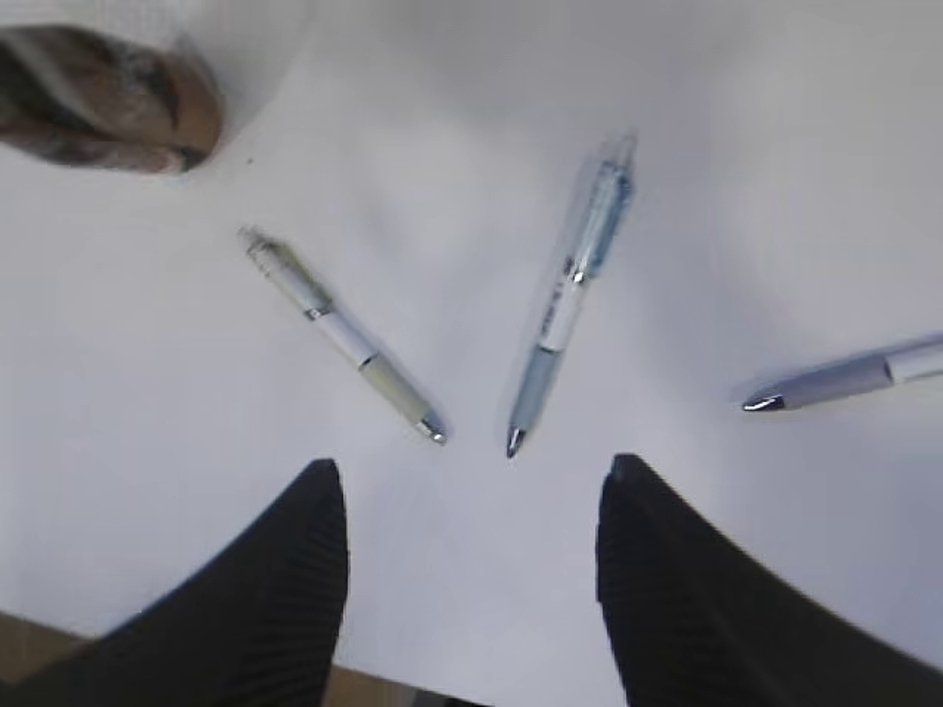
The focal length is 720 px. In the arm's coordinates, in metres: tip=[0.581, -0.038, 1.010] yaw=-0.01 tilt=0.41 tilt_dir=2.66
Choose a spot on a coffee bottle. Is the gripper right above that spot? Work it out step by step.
Coffee bottle: pixel (103, 102)
Spot straight below the gripper: (634, 274)
Offset right in the picture ≈ -0.210 m
Offset up in the picture ≈ 0.070 m
Picture right, in the arm's axes = (cos(yaw), sin(yaw)) = (cos(-0.01), sin(-0.01)) = (1.000, -0.010)
Picture up, in the arm's axes = (-sin(yaw), cos(yaw)) = (0.010, 1.000)
Move = offset right × picture right + offset up × picture up = -0.210 × (1.000, -0.010) + 0.070 × (0.010, 1.000) = (-0.209, 0.072) m
New position = tip + move = (0.581, -0.038) + (-0.209, 0.072) = (0.372, 0.034) m
Distance to move = √((-0.209)² + 0.072²) = 0.221 m
Lined up (within 0.02 m)? 0.221 ≥ 0.02, so no
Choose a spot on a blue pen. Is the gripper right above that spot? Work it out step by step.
Blue pen: pixel (568, 295)
Spot straight below the gripper: (634, 274)
Offset right in the picture ≈ -0.027 m
Offset up in the picture ≈ -0.009 m
Picture right, in the arm's axes = (cos(yaw), sin(yaw)) = (cos(-0.01), sin(-0.01)) = (1.000, -0.010)
Picture up, in the arm's axes = (-sin(yaw), cos(yaw)) = (0.010, 1.000)
Move = offset right × picture right + offset up × picture up = -0.027 × (1.000, -0.010) + (-0.009) × (0.010, 1.000) = (-0.027, -0.009) m
New position = tip + move = (0.581, -0.038) + (-0.027, -0.009) = (0.554, -0.047) m
Distance to move = √((-0.027)² + (-0.009)²) = 0.028 m
Lined up (within 0.02 m)? 0.028 ≥ 0.02, so no
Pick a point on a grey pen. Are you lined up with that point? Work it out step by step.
Grey pen: pixel (847, 377)
Spot straight below the gripper: (634, 274)
Offset right in the picture ≈ 0.086 m
Offset up in the picture ≈ -0.034 m
Picture right, in the arm's axes = (cos(yaw), sin(yaw)) = (cos(-0.01), sin(-0.01)) = (1.000, -0.010)
Picture up, in the arm's axes = (-sin(yaw), cos(yaw)) = (0.010, 1.000)
Move = offset right × picture right + offset up × picture up = 0.086 × (1.000, -0.010) + (-0.034) × (0.010, 1.000) = (0.086, -0.035) m
New position = tip + move = (0.581, -0.038) + (0.086, -0.035) = (0.667, -0.073) m
Distance to move = √(0.086² + (-0.035)²) = 0.093 m
Lined up (within 0.02 m)? 0.093 ≥ 0.02, so no
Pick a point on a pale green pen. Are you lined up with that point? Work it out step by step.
Pale green pen: pixel (341, 335)
Spot straight below the gripper: (634, 274)
Offset right in the picture ≈ -0.139 m
Offset up in the picture ≈ -0.036 m
Picture right, in the arm's axes = (cos(yaw), sin(yaw)) = (cos(-0.01), sin(-0.01)) = (1.000, -0.010)
Picture up, in the arm's axes = (-sin(yaw), cos(yaw)) = (0.010, 1.000)
Move = offset right × picture right + offset up × picture up = -0.139 × (1.000, -0.010) + (-0.036) × (0.010, 1.000) = (-0.139, -0.035) m
New position = tip + move = (0.581, -0.038) + (-0.139, -0.035) = (0.442, -0.073) m
Distance to move = √((-0.139)² + (-0.035)²) = 0.143 m
Lined up (within 0.02 m)? 0.143 ≥ 0.02, so no
